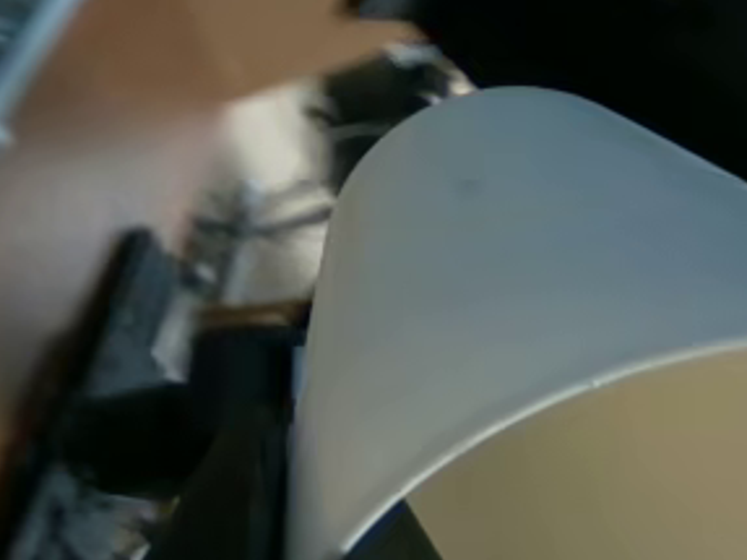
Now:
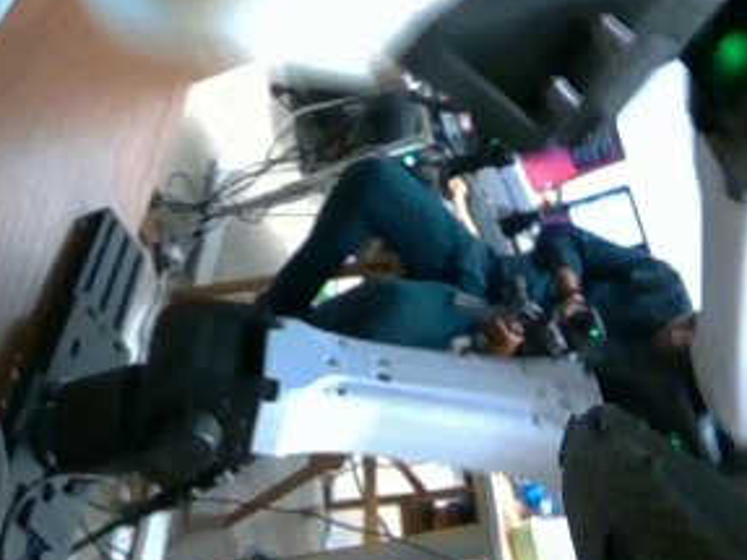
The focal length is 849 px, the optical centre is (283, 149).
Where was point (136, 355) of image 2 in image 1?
[170, 373]
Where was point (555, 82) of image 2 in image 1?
moved
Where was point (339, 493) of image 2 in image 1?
hidden
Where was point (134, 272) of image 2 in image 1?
[166, 290]
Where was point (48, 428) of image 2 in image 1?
[84, 441]
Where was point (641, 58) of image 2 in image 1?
moved
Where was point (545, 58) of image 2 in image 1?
moved
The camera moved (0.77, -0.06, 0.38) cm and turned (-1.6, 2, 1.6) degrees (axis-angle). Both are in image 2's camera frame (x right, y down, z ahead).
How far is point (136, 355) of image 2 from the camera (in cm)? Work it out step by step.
In image 1: (170, 373)
Lens distortion: small
Corrected for the turn = (170, 373) rotated by (1.6, -2, -1.6) degrees = (147, 352)
Disparity in x = 147 - 136 = 11 px
Pixels from centre = 147 - 283 = -136 px
Depth = (focal length * move right - pixels from centre * move ahead) / disparity = (849 * 0.77 - (-136) * 0.38) / 11 = (653.73 - (-51.68)) / 11 = 705.41 / 11 = 64.1 cm
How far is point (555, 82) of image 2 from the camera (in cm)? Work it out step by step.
In image 1: it moved, so can't triangulate
Depth by eye ≈ 23.0 cm
